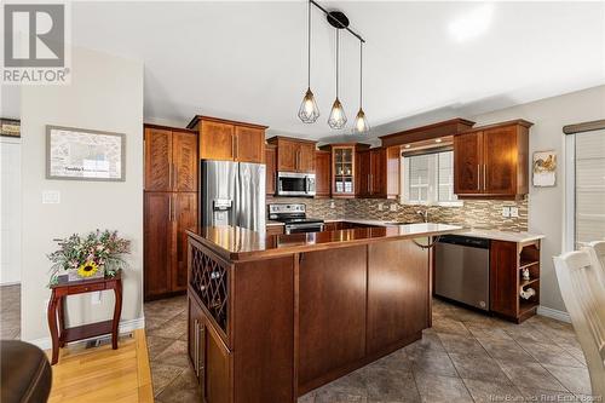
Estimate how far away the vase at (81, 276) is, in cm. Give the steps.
Edges: (67, 274), (104, 270)
Actual size ≈ 30.2 cm
Size in the image = √((104 − 67)² + (274 − 270)²) = 37 px
Focal length ≈ 270 px
Distance = focal length × actual size ÷ size in the image = 270 × 30.2 ÷ 37 = 220.4 cm
